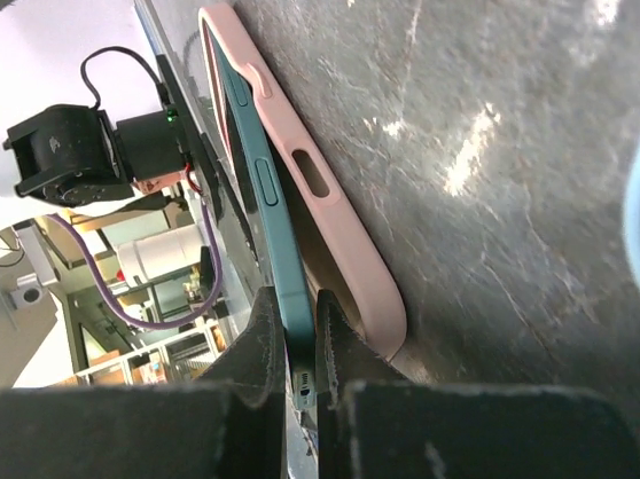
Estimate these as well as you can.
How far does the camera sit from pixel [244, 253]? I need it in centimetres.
Depth: 37.1 cm.
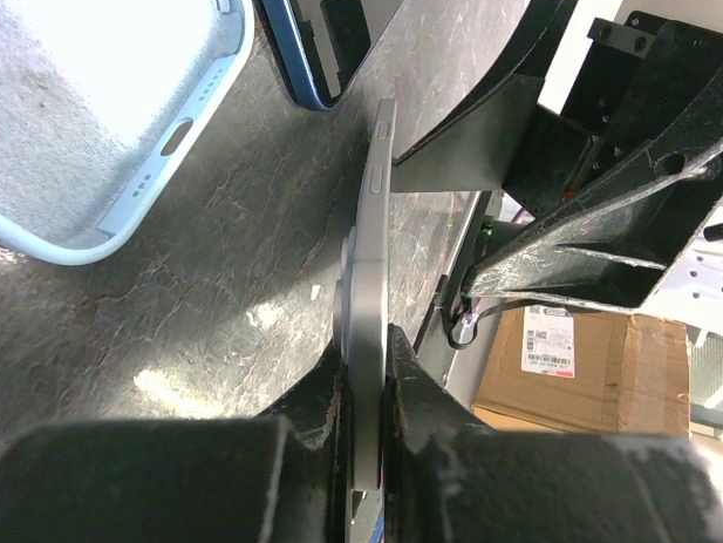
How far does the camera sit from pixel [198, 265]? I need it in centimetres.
Depth: 12.7 cm.
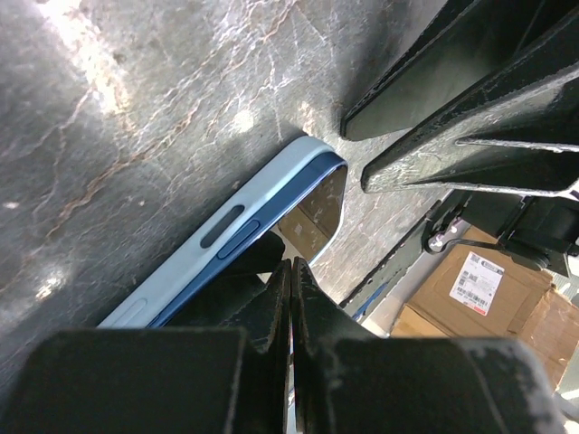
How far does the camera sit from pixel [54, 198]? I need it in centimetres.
Depth: 7.7 cm.
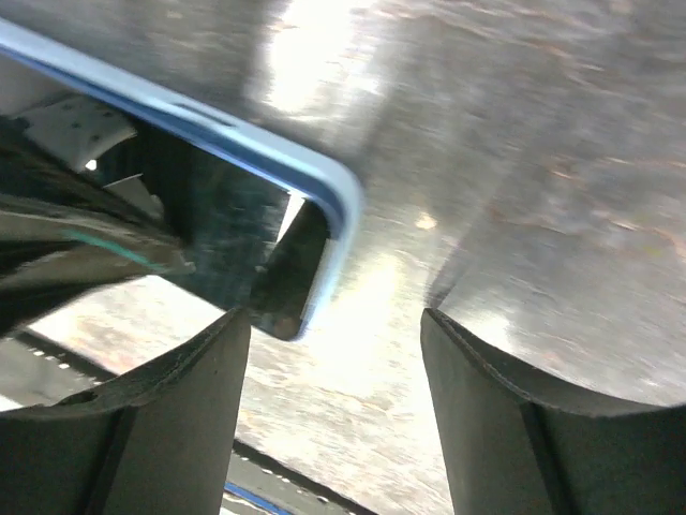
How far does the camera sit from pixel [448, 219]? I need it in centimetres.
Depth: 12.8 cm.
